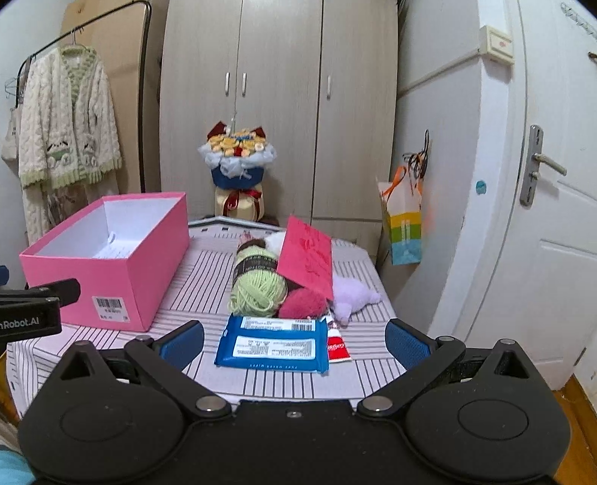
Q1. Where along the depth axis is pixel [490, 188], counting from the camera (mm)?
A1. 587 mm.

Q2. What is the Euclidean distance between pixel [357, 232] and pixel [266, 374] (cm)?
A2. 112 cm.

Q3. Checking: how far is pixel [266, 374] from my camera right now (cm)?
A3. 28 cm.

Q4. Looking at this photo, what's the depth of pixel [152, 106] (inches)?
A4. 47 in.

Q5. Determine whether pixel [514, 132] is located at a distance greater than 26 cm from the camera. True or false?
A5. True.

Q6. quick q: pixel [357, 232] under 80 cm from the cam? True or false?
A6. False.

